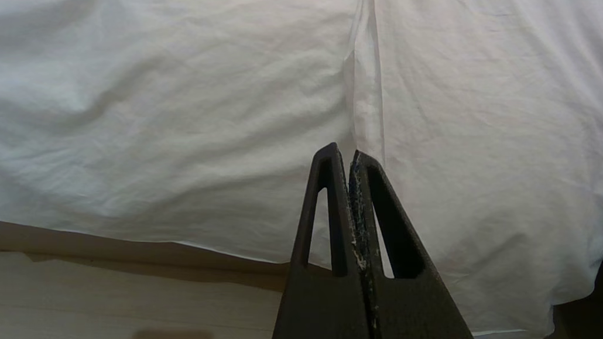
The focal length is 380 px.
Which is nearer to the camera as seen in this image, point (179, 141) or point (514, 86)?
point (514, 86)

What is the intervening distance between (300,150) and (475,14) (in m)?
0.225

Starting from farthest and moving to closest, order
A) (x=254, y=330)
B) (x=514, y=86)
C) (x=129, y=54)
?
(x=254, y=330) > (x=129, y=54) > (x=514, y=86)

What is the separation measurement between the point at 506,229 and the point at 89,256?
0.901m

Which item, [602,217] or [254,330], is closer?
[602,217]

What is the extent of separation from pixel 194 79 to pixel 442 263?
332 millimetres

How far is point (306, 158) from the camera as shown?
43.2 centimetres

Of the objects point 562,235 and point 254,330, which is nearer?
point 562,235

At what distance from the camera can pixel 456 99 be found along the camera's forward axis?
0.353 metres

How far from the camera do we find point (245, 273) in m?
0.871

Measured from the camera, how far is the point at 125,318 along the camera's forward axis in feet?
2.671

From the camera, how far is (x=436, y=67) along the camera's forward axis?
0.358 m

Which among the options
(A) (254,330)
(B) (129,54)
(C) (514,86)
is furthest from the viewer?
(A) (254,330)

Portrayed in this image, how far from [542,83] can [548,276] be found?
0.210 metres

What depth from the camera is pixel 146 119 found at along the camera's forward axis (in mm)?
445

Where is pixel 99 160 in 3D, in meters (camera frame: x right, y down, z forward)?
(-0.247, -0.011, 0.477)

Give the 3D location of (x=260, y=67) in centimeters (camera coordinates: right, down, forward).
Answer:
(-4.4, -10.9, 41.3)

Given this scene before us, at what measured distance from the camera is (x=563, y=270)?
398 mm

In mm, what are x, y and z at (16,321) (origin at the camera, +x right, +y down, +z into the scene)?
(-601, 321, 819)

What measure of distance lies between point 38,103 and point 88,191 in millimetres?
118

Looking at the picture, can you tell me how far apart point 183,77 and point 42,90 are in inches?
6.77

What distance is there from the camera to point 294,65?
0.411 meters

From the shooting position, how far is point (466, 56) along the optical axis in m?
0.356
